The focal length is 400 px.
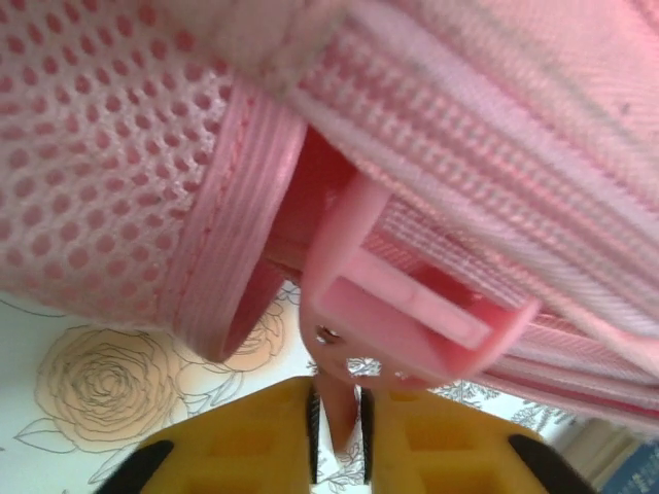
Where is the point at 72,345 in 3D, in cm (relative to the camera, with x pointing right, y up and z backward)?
(-7.7, -2.9, -11.7)

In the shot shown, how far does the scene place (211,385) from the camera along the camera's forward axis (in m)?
0.128

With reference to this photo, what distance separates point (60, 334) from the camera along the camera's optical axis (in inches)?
4.58

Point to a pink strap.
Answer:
(338, 407)

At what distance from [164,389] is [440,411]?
91 mm

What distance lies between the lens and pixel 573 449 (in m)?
0.164

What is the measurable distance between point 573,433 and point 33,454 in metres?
0.195

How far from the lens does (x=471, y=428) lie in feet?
0.218

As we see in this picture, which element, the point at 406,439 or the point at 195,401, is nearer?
the point at 406,439

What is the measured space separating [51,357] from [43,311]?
0.046 feet

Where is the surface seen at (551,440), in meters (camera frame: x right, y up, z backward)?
(0.090, -0.080, -0.163)

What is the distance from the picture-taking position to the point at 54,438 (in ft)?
0.387

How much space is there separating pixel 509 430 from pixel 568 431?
5.15 inches

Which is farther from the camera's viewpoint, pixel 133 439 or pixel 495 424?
pixel 133 439

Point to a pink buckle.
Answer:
(412, 320)

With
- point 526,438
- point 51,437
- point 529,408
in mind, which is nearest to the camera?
point 526,438

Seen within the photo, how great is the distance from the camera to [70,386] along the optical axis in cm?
11.8

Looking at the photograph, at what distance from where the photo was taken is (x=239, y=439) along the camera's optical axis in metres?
0.070

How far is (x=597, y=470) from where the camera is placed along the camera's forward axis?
0.155 m
